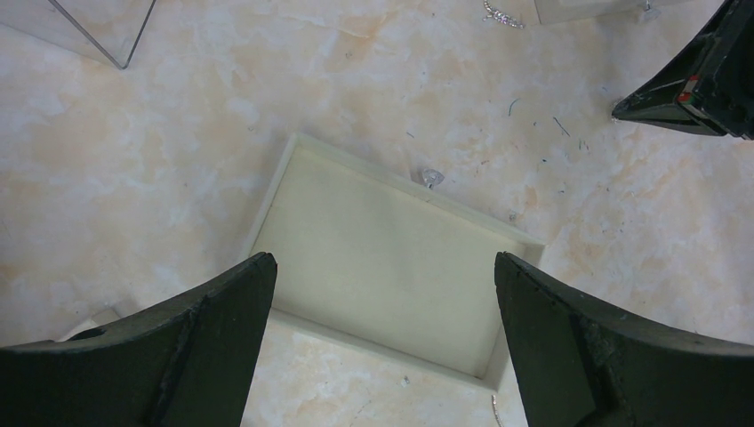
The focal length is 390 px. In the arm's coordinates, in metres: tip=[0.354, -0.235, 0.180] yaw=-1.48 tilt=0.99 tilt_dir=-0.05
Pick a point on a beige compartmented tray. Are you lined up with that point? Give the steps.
Beige compartmented tray: pixel (383, 249)
Where the gripper would land if it went straight down: (339, 258)
Gap right in the image ~ 0.036 m
Gap up in the image ~ 0.007 m
Image right, in the arm's axes = (cos(yaw), sin(yaw)) = (cos(-1.48), sin(-1.48)) = (0.091, -0.996)
Image up, in the arm's axes = (-sin(yaw), cos(yaw)) = (0.996, 0.091)
Move = gap right * image right + gap up * image up = 0.036 * (0.091, -0.996) + 0.007 * (0.996, 0.091) = (0.010, -0.035) m
Goal = tip + move = (0.354, -0.235) + (0.010, -0.035) = (0.364, -0.270) m
Distance to move = sqrt(0.010**2 + (-0.035)**2) = 0.036 m
Lined up (within 0.02 m)? 0.036 >= 0.02, so no
